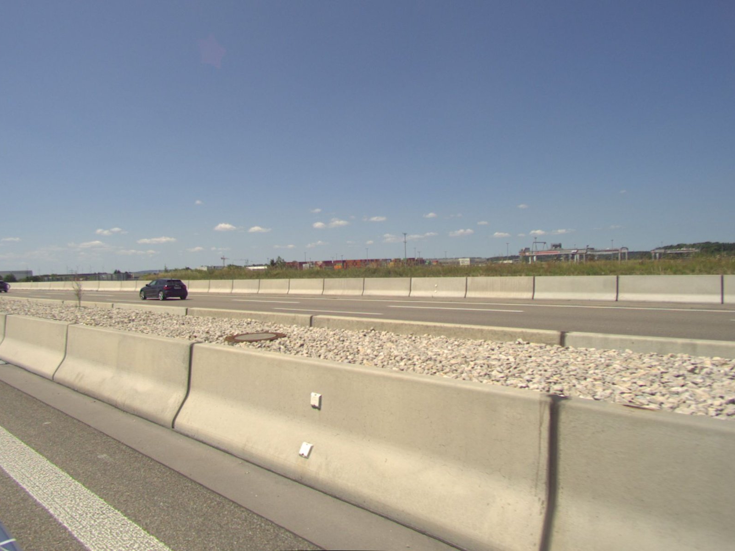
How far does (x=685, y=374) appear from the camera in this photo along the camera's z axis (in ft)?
10.8

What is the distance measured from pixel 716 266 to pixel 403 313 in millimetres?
15046

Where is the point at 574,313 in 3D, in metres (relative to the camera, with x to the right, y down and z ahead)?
(7.17, 1.27, 16.55)

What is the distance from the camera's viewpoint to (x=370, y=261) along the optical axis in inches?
1331

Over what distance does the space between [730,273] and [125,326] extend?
2394cm

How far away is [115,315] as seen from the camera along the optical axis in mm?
9066

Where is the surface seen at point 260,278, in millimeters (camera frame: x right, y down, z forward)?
(-9661, 221, 40644)

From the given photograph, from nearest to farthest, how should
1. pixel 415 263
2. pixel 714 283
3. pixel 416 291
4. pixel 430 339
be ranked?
1. pixel 430 339
2. pixel 714 283
3. pixel 416 291
4. pixel 415 263

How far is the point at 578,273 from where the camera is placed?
24.8 meters

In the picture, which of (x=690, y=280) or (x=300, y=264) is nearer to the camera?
(x=690, y=280)

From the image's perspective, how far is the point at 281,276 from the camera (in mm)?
39168

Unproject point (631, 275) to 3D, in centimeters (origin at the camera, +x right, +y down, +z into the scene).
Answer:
(1270, -2, 2323)

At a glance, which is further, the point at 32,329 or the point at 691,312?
the point at 691,312

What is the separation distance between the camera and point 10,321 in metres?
8.44

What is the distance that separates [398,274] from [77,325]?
84.1 ft

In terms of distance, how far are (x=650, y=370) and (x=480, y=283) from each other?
2152 cm

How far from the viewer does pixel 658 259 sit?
76.8 feet

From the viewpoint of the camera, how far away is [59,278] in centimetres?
6676

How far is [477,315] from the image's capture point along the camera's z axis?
15.8 m

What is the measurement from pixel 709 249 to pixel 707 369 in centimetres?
2323

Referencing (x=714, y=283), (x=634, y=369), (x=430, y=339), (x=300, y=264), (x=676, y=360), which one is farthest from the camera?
(x=300, y=264)

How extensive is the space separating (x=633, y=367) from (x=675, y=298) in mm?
19053

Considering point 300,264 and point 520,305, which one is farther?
point 300,264
